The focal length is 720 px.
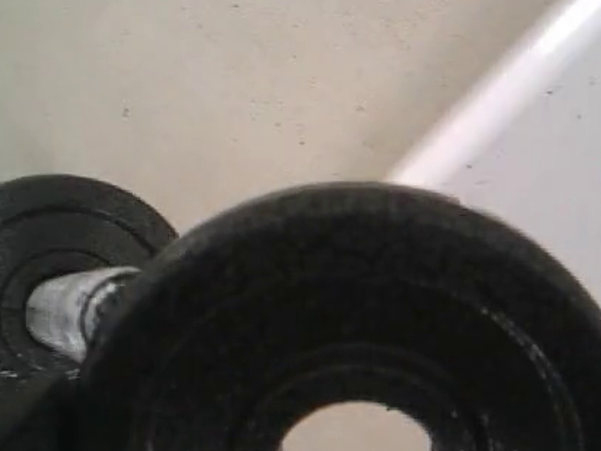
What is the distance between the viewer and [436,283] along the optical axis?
8.5cm

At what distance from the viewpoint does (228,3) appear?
38.5 centimetres

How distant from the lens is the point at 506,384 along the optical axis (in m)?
0.088

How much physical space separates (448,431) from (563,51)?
0.218m

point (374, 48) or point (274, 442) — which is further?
point (374, 48)

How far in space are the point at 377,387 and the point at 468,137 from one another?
21.6 centimetres

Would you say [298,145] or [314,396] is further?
[298,145]

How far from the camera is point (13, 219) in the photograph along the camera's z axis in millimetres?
247

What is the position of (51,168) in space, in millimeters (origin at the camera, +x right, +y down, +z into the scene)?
(-153, -35, 464)

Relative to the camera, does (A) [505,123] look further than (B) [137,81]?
No

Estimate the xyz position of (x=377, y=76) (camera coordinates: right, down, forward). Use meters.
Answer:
(0.035, -0.068, 0.326)

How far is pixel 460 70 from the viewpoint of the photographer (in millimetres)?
301

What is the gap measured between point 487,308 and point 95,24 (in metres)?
0.414

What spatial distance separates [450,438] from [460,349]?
0.043 ft

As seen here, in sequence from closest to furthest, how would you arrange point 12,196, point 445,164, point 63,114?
point 12,196
point 445,164
point 63,114

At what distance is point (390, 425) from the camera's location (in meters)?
0.096

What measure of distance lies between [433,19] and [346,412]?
246 millimetres

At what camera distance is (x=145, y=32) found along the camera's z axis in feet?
1.387

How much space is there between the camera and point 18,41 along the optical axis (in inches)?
19.55

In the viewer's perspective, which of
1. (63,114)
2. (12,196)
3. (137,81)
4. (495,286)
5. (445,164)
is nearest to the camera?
(495,286)

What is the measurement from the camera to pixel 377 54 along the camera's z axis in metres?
0.327

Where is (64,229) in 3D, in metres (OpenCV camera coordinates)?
(-0.078, 0.002, 0.249)
